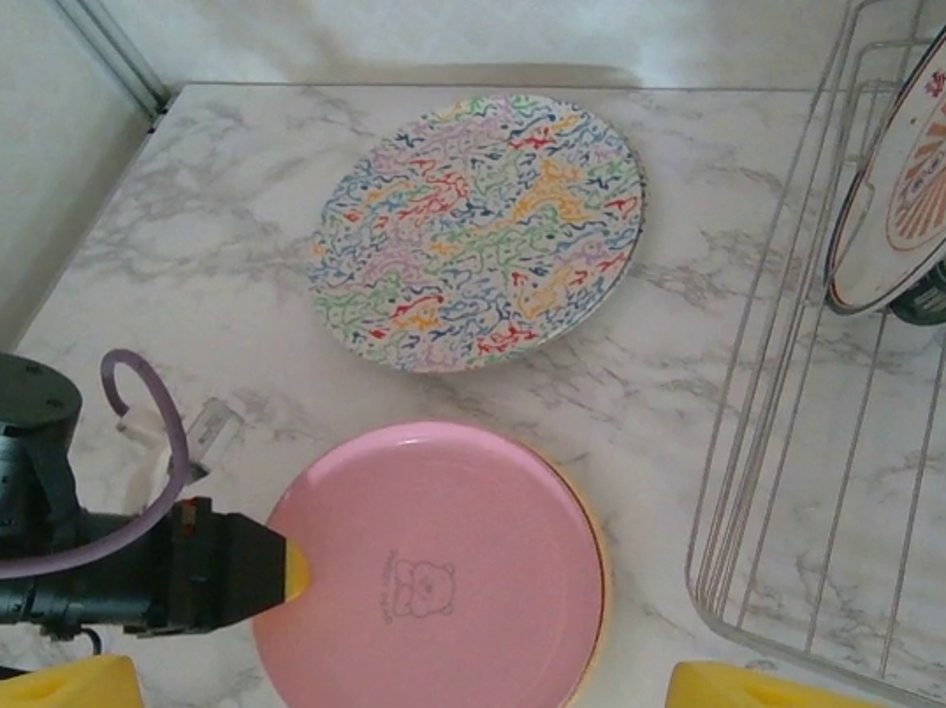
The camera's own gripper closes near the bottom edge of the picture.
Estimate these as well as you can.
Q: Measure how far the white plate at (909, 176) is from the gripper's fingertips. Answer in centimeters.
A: It's 42.1 centimeters.
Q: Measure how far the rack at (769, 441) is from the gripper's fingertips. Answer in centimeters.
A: It's 36.9 centimeters.
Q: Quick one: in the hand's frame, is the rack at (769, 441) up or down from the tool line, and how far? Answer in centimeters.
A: Shift 10.0 centimeters down.
